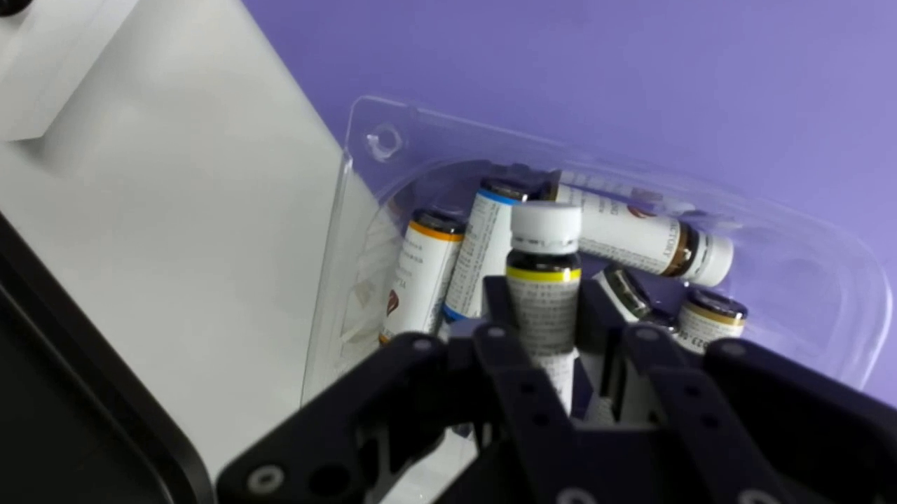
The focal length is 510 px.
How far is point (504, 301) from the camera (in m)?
0.148
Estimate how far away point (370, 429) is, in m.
0.097
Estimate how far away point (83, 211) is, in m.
0.252
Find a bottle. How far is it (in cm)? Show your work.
Location: (434, 233)
Endpoints: (395, 273), (447, 288)
Apparent size = √((447 - 395)² + (288 - 273)²) = 54 px
True size ≈ 2.3 cm
Depth = focal length × true size / apparent size = 510 × 2.3 / 54 = 21.7 cm
